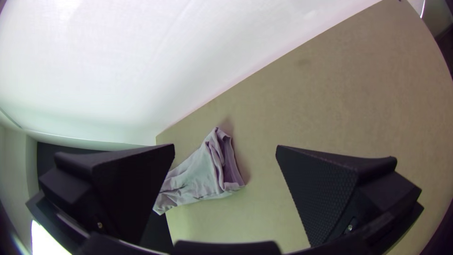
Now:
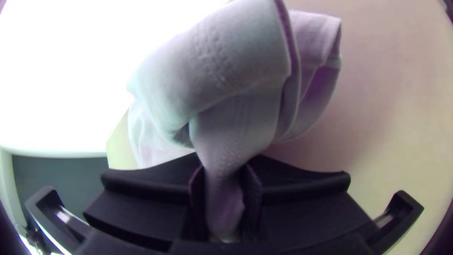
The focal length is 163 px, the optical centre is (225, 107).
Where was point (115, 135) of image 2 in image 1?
[182, 126]
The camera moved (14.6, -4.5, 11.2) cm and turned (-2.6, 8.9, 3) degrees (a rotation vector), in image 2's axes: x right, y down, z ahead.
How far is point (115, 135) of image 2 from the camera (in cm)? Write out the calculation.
Match in image 1: (182, 126)
Lens distortion: too large to triangulate
Estimated depth ≈ 51.3 cm
